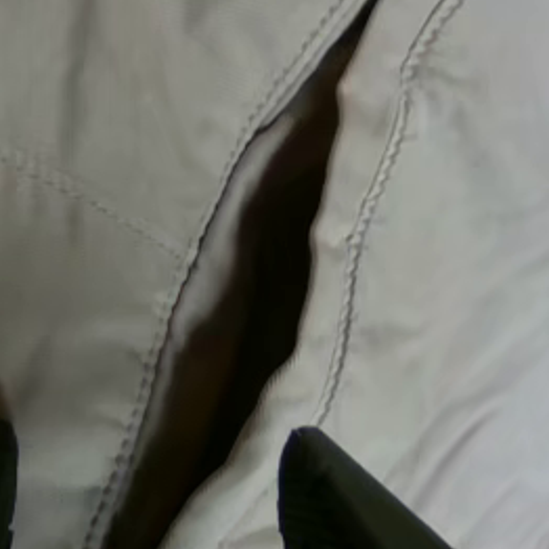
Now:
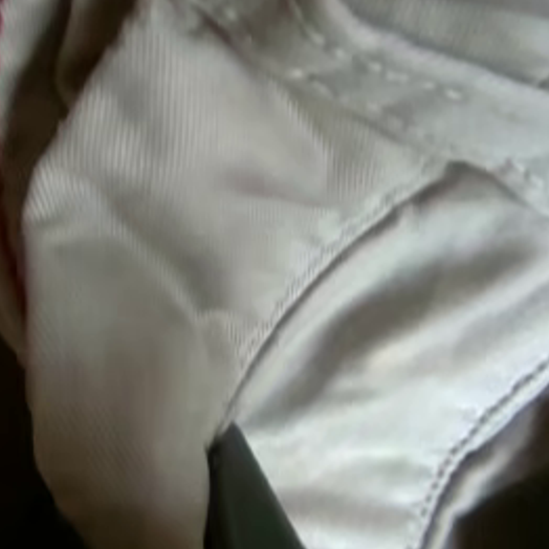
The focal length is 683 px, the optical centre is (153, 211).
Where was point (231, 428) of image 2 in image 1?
moved
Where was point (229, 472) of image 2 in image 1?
on the gripper
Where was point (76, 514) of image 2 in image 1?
on the gripper
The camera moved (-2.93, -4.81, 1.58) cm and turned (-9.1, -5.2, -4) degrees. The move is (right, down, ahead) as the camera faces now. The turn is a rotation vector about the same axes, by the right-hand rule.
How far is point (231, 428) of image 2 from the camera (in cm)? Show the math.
Match in image 1: it moved, so can't triangulate
Estimated depth ≈ 8.9 cm
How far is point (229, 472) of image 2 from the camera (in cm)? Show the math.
Match in image 1: it moves with the camera, so can't triangulate
Estimated depth ≈ 7.5 cm
